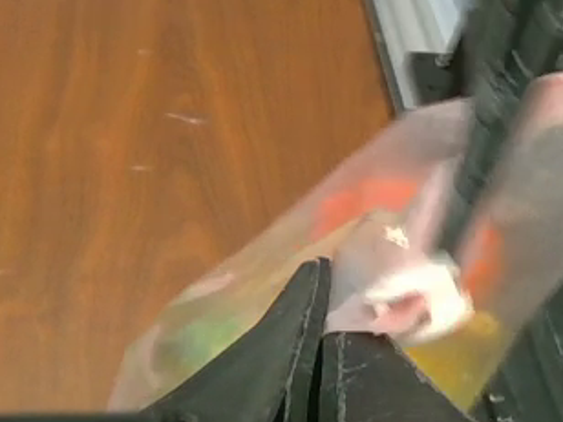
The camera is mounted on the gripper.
Prompt: Given point <287, 132> and point <487, 64>, return the one closer to the camera. Answer in JSON.
Response: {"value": "point <487, 64>"}

Prompt: Given point <317, 373> and point <388, 70>, return the one closer to the camera. Answer in JSON.
Response: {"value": "point <317, 373>"}

Prompt: does point <59, 289> sit further than 45 inches away from the lens
Answer in JSON.
Response: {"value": false}

Prompt: Find the distance between point <549, 384> and the camera. Answer in inches. Answer in JSON.
Response: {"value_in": 18.3}

